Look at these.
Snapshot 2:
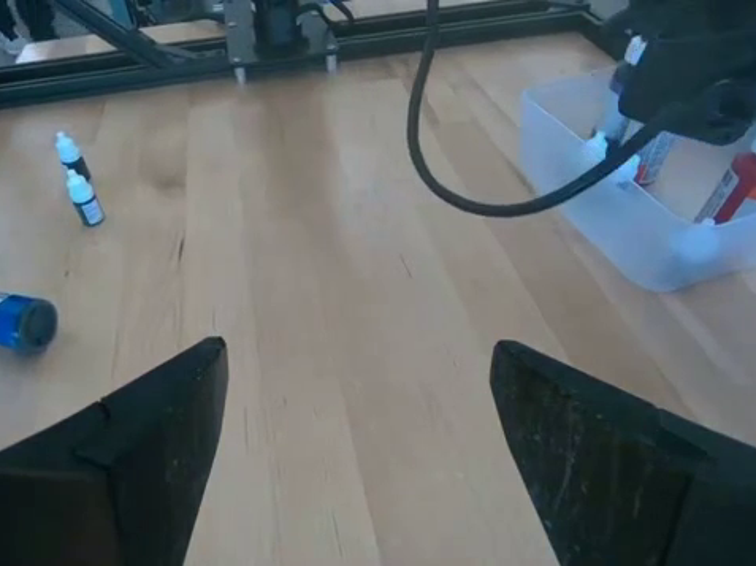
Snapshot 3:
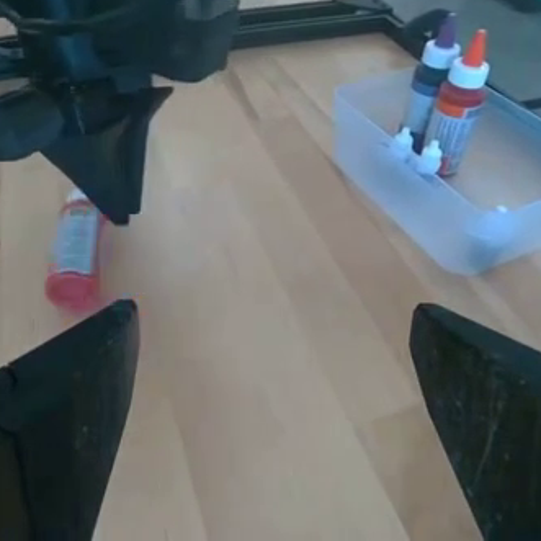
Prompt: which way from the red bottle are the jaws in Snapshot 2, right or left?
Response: left

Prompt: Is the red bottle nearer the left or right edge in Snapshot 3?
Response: left

